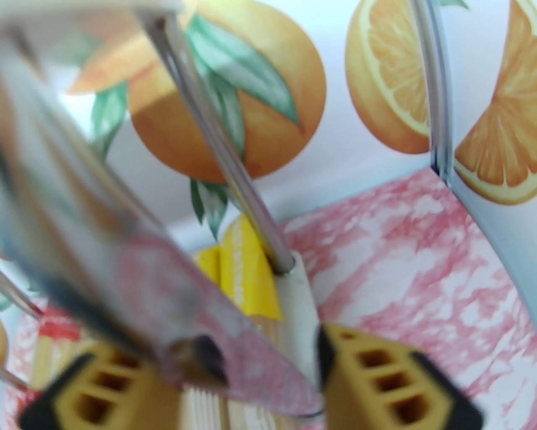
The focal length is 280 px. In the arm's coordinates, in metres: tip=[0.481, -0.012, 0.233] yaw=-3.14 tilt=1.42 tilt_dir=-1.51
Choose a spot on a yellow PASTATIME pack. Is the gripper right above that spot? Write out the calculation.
Yellow PASTATIME pack: at (246, 278)
Where the gripper would land: (334, 413)
Error right in the image ≈ -0.048 m
Error up in the image ≈ 0.117 m
Image right, in the arm's axes = (cos(yaw), sin(yaw)) = (cos(-3.14), sin(-3.14)) = (-1.000, -0.002)
Image up, in the arm's axes = (-sin(yaw), cos(yaw)) = (0.002, -1.000)
Move = error right · image right + error up · image up = -0.048 · (-1.000, -0.002) + 0.117 · (0.002, -1.000) = (0.048, -0.117) m
Target = tip + move = (0.481, -0.012) + (0.048, -0.117) = (0.529, -0.129) m
Length of the move = √(0.048² + (-0.117)²) = 0.126 m
Lined up (within 0.02 m)? 0.126 ≥ 0.02, so no
